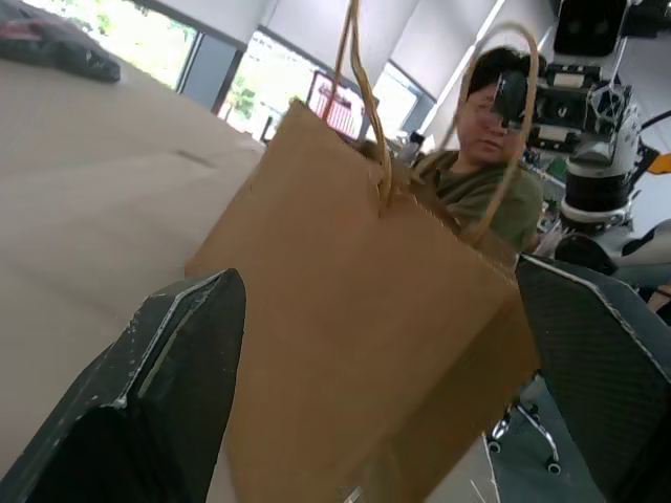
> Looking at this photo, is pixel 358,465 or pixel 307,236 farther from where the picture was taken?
pixel 307,236
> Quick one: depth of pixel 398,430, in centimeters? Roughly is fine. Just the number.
15
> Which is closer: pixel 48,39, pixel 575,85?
pixel 575,85
